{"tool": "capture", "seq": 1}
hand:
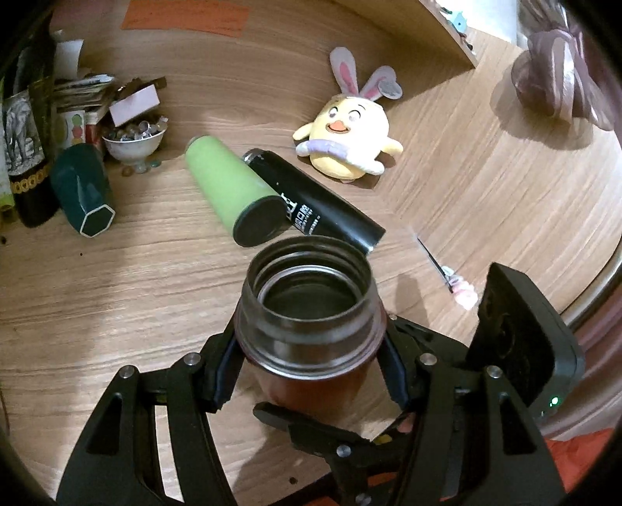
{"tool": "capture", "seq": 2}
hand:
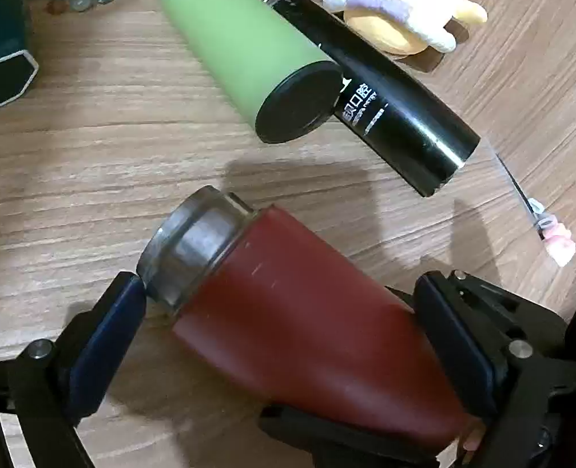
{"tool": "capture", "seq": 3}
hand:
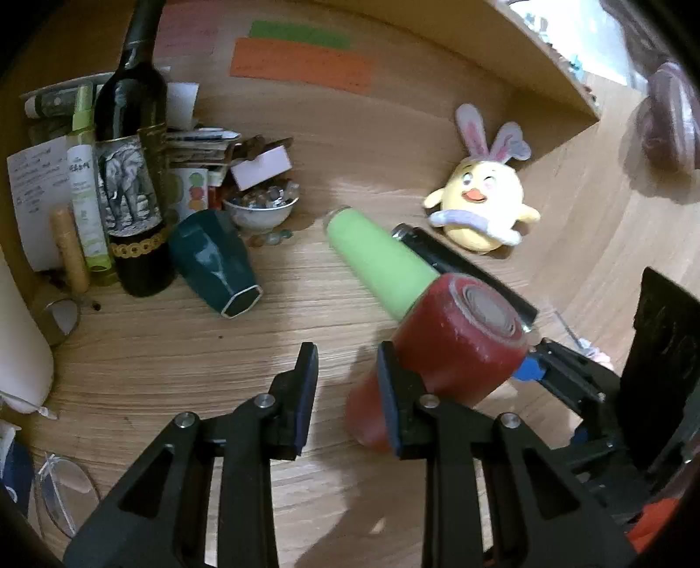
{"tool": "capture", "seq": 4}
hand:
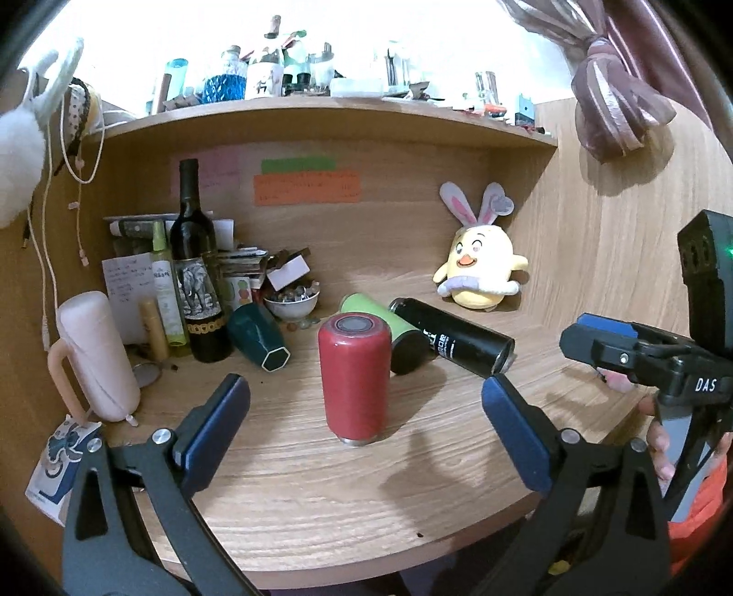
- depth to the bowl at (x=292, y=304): 18.7in
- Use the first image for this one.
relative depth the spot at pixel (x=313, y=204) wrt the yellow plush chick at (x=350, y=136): -4.7in
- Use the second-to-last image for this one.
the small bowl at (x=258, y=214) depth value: 12.3in
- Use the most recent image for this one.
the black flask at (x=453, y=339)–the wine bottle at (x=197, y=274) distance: 14.2in
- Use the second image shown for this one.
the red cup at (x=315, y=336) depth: 4.0in
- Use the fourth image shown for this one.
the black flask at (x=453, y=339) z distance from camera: 14.6in
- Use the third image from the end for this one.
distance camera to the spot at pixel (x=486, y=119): 15.6in
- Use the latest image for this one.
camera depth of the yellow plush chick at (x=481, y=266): 20.3in
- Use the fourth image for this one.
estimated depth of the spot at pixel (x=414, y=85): 11.0in
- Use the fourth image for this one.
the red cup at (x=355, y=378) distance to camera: 8.5in
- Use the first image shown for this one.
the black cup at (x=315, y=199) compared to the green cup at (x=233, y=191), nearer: the green cup
